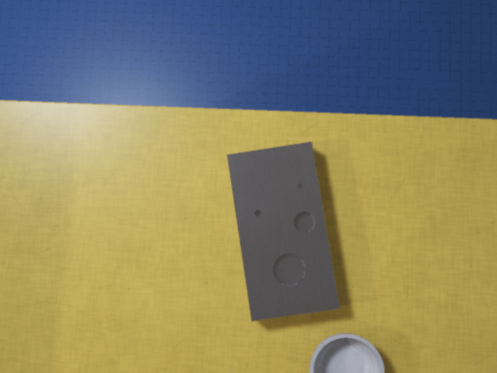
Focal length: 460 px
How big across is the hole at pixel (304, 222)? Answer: 3 centimeters
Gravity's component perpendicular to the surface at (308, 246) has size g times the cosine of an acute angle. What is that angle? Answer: 0 degrees
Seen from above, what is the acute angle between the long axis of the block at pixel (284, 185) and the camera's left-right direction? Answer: 81 degrees
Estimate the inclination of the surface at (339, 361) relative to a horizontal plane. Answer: 0 degrees
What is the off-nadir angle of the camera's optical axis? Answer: 6 degrees
